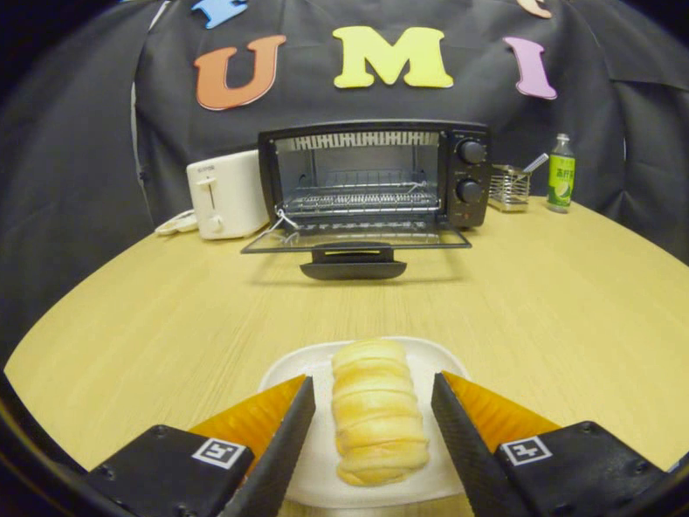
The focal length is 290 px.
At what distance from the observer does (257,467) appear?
6.5 cm

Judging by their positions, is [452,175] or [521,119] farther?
[521,119]

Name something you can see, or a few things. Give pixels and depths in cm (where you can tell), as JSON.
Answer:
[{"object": "white pop-up toaster", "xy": [226, 194], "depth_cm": 43.0}, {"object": "green bottle", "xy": [560, 174], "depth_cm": 46.5}, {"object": "table", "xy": [158, 316], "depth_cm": 28.6}, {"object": "metal mesh holder", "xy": [509, 188]}, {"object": "ridged bread roll", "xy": [378, 412], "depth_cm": 11.9}, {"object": "white plate", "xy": [315, 473]}]

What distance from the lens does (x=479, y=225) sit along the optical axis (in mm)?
398

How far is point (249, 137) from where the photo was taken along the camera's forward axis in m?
0.736

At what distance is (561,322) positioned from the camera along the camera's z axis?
0.680ft

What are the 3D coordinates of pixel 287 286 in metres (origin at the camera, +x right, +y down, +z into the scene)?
(-0.065, 0.036, 0.318)

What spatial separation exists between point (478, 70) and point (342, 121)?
2.089 ft

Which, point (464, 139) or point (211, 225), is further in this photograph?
point (211, 225)

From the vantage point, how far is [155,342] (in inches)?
9.56

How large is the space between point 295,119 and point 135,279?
2.022 feet

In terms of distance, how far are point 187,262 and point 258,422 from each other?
39.5 cm

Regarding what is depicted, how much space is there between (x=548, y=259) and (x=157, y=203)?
3.565ft

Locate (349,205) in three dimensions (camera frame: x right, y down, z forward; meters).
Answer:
(0.007, -0.100, 0.463)

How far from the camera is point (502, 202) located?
1.660ft

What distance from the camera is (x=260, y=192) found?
468mm

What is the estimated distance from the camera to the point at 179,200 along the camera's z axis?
32.46 inches

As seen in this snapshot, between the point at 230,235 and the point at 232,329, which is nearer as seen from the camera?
the point at 232,329
